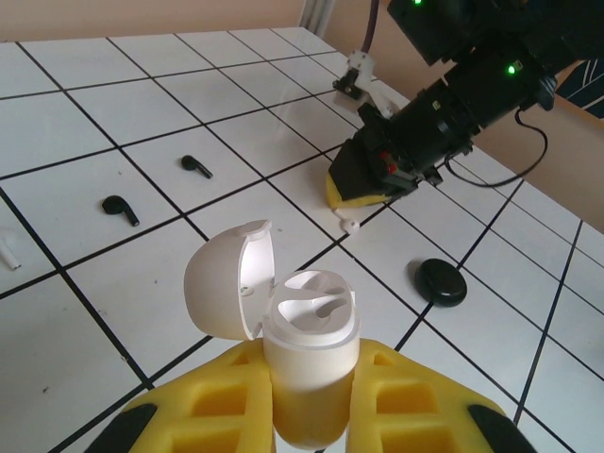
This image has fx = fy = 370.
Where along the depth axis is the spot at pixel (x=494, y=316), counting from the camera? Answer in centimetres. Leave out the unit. 35.5
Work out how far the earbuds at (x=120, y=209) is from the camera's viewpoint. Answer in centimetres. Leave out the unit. 29.5
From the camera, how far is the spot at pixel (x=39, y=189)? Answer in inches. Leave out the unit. 11.4
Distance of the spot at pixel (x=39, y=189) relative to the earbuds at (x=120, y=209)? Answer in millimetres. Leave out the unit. 63
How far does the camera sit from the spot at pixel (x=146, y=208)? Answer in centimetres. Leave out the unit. 31.0
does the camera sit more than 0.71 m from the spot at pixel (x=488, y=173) No
